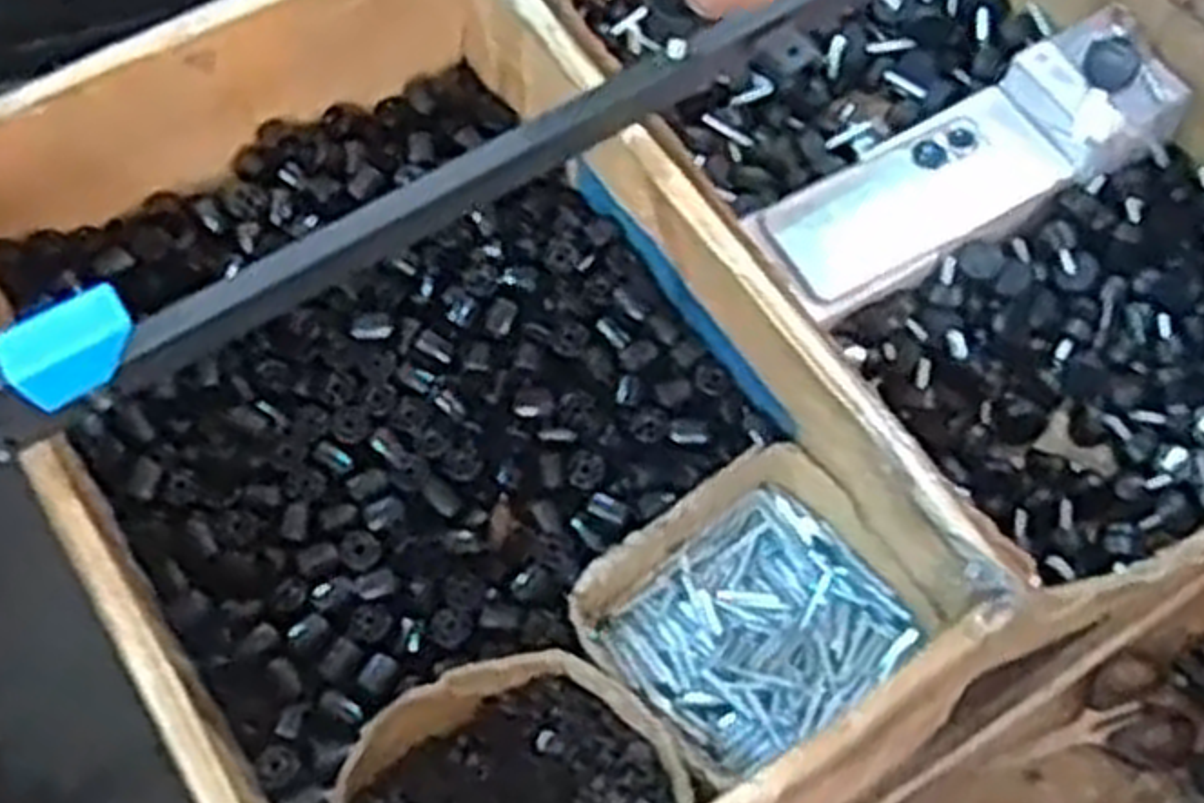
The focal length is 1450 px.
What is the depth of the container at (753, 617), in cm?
75.7
